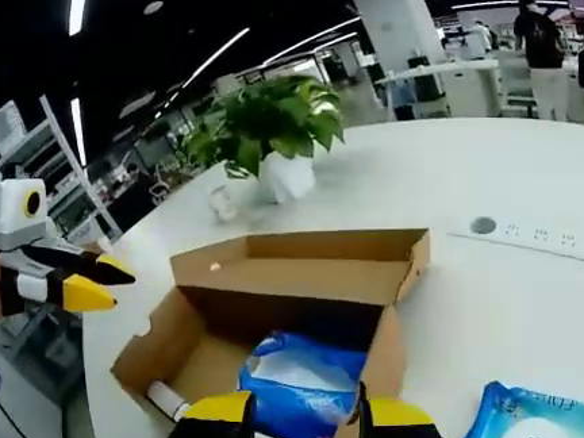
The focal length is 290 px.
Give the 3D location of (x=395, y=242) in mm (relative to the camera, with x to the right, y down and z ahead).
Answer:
(129, 28, 341)

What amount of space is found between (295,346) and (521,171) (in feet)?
1.65

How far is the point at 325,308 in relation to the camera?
9.15 inches

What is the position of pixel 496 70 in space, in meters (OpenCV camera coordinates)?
(2.003, -1.614, 2.074)

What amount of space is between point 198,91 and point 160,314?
683.0cm

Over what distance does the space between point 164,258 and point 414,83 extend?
14.864 ft

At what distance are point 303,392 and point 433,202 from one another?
1.233 feet

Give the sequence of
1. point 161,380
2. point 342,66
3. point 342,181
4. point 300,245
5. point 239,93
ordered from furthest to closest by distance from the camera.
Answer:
1. point 342,66
2. point 342,181
3. point 239,93
4. point 300,245
5. point 161,380

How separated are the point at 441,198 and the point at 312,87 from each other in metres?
0.36

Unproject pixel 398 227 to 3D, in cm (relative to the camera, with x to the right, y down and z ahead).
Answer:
(16.2, 1.1, 41.9)

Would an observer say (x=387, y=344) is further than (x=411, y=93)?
No

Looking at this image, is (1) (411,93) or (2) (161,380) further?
(1) (411,93)

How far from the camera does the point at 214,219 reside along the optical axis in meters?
0.83

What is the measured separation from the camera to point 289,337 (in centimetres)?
24.4

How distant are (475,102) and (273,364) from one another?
3.11 meters

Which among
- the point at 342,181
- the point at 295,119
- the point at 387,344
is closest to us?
the point at 387,344

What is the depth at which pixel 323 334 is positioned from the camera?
249 millimetres

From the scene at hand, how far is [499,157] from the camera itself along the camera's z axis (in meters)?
0.48

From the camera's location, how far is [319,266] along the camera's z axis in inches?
13.88

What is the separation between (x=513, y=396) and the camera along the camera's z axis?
12.4 cm

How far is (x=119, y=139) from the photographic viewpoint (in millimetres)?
5536

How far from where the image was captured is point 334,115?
57.5 cm

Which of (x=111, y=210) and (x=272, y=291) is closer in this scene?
(x=272, y=291)
